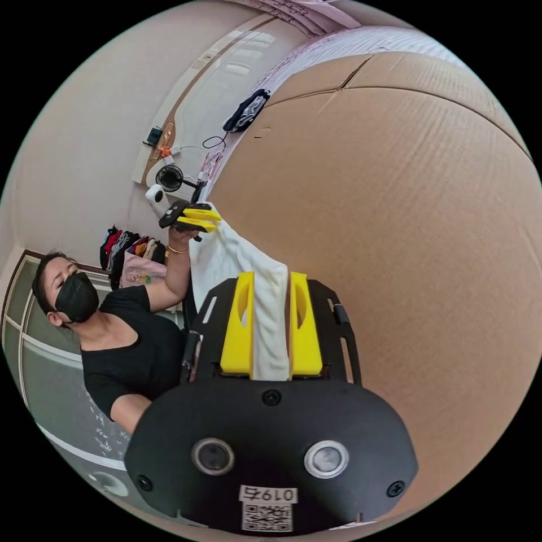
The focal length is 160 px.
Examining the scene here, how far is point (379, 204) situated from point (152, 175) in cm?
177.2

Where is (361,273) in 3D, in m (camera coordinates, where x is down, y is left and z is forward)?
(-0.001, -0.102, 0.169)

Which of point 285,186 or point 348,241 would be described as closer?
point 348,241

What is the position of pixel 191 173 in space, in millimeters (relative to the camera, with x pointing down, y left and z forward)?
(-927, 764, 1177)

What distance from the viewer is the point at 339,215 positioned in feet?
0.654

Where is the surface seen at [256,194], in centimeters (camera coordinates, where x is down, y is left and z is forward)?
(-20.7, 4.4, 38.2)

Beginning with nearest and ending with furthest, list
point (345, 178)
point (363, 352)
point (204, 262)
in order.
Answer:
point (363, 352)
point (345, 178)
point (204, 262)

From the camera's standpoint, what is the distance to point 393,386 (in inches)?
4.41

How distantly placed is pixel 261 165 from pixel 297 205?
0.248m

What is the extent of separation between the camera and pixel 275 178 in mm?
330

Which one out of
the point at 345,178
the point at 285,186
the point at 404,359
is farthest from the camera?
the point at 285,186

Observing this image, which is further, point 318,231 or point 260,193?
point 260,193

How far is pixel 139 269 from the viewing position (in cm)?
134.9

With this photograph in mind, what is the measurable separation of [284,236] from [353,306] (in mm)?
166

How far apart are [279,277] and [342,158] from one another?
218 mm

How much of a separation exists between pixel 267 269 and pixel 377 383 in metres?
0.209

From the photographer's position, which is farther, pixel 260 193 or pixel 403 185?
pixel 260 193

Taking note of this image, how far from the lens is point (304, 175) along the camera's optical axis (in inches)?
10.35

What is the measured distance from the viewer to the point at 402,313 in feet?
0.415

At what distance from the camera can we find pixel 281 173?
1.039 feet

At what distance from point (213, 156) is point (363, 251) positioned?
1371 mm

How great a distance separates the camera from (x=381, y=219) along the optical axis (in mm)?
155

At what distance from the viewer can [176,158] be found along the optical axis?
1030mm
